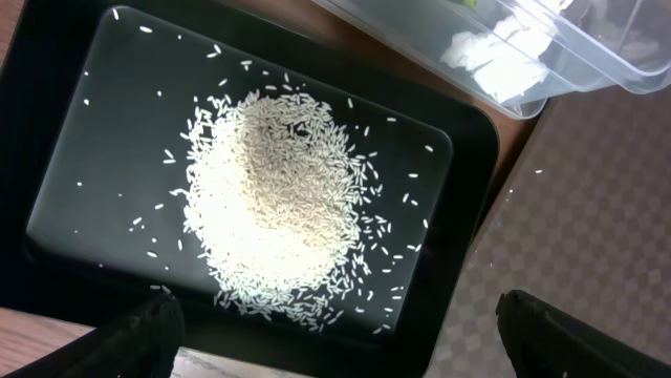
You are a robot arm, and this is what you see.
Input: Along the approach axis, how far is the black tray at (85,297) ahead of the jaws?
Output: 81 mm.
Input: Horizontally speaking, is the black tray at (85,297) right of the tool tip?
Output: No.
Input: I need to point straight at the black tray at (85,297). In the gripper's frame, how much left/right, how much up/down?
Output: Left 150 mm / down 74 mm.
